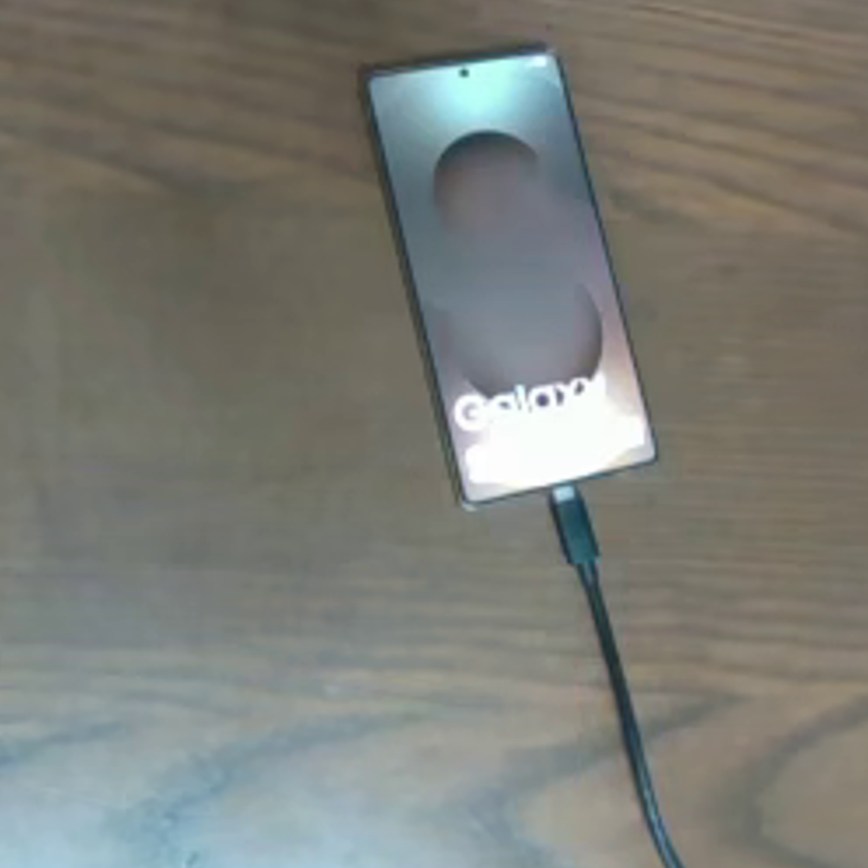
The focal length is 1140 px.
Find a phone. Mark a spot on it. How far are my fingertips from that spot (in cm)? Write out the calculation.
Where the fingertips would meet: at (460, 812), depth ≈ 9.5 cm
Phone: at (488, 194), depth ≈ 42.1 cm
Ahead = object depth - fingertip depth = 42.1 - 9.5 = 32.6 cm
Right of the fingertips ≈ 0.7 cm
Down from the fingertips ≈ -11.4 cm
Total distance = √(ahead² + right² + down²) = √(32.6² + 0.7² + (-11.4)²) = 34.5 cm
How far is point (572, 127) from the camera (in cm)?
43.2
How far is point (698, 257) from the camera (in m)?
0.45
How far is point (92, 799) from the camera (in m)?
0.37
